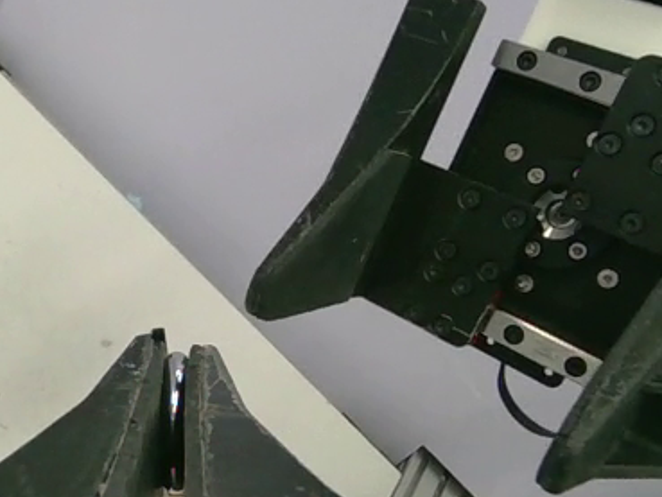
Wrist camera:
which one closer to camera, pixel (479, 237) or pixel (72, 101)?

pixel (479, 237)

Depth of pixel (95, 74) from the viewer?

35.7in

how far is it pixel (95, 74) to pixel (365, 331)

17.3in

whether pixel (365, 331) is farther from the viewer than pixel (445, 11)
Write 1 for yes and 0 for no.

1

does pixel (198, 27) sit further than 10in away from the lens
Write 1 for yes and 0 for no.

1

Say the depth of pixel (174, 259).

34.4in

